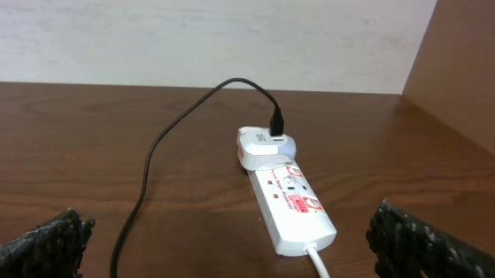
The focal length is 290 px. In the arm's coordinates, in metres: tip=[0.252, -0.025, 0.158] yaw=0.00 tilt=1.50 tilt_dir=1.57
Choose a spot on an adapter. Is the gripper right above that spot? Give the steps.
Adapter: at (263, 145)
Going straight down, the gripper lands: below the picture
Offset right in the picture ~ 0.058 m
Offset up in the picture ~ 0.228 m
Picture right, in the arm's axes = (cos(yaw), sin(yaw)) = (cos(0.00), sin(0.00)) = (1.000, 0.000)
Picture up, in the arm's axes = (-sin(yaw), cos(yaw)) = (0.000, 1.000)
Move = offset right * picture right + offset up * picture up = 0.058 * (1.000, 0.000) + 0.228 * (0.000, 1.000) = (0.058, 0.228) m
New position = tip + move = (0.252, -0.025) + (0.058, 0.228) = (0.310, 0.203) m
Length of the move = sqrt(0.058**2 + 0.228**2) = 0.235 m
Lined up (within 0.02 m)? 0.235 >= 0.02, so no
